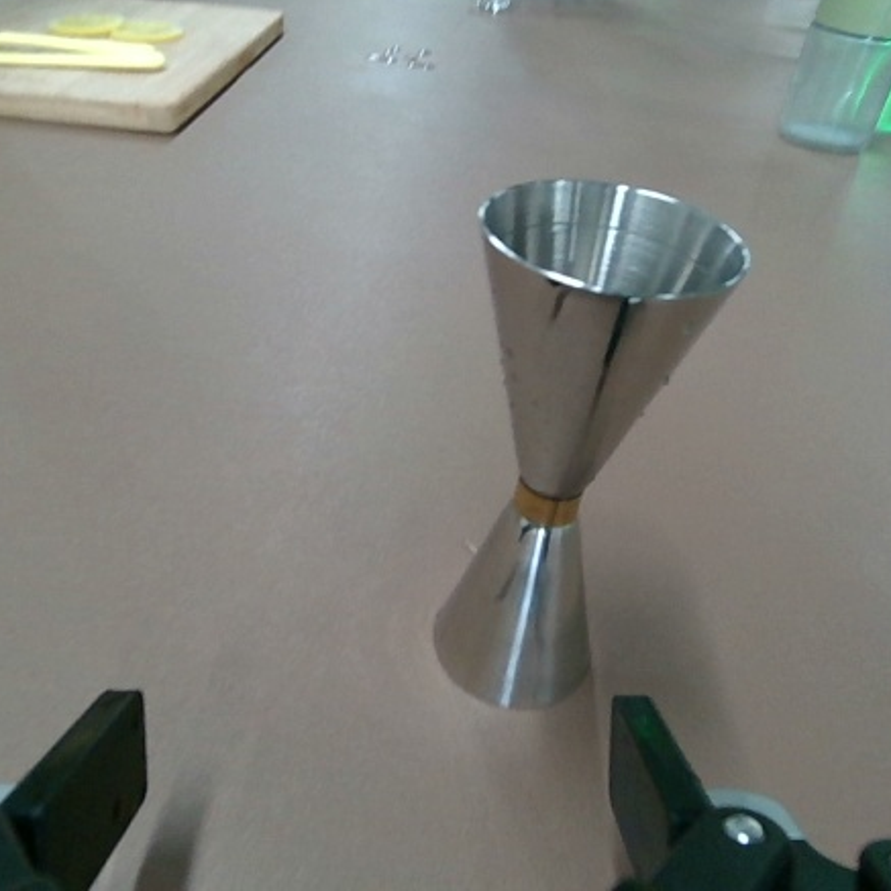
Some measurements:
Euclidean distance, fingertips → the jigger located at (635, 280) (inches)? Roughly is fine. 4 in
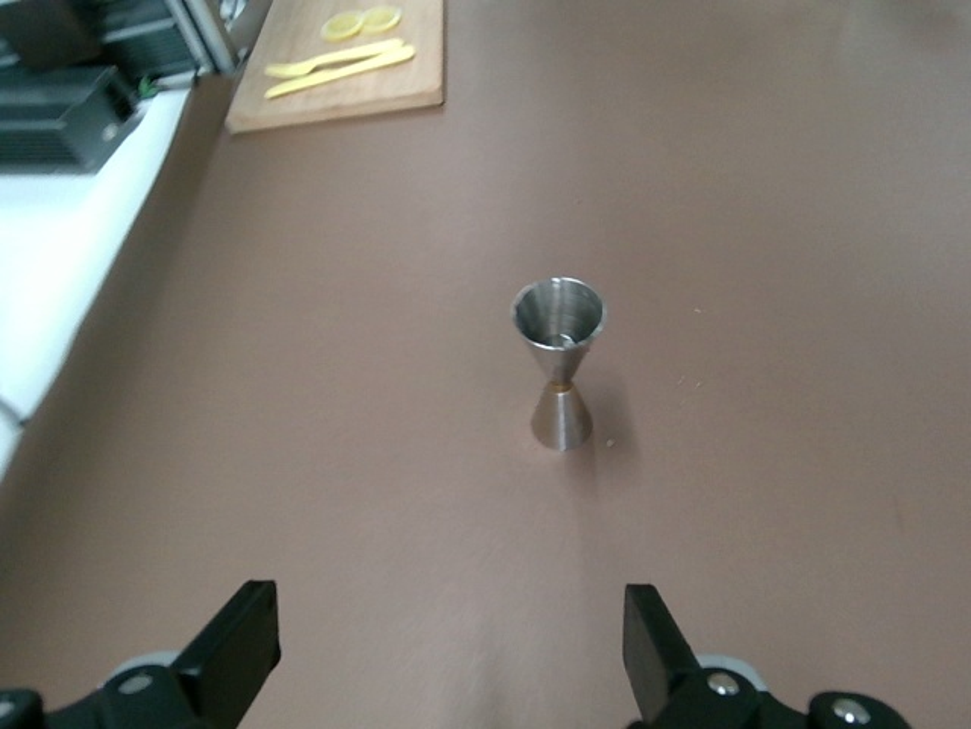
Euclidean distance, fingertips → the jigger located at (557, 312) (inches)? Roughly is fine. 8 in
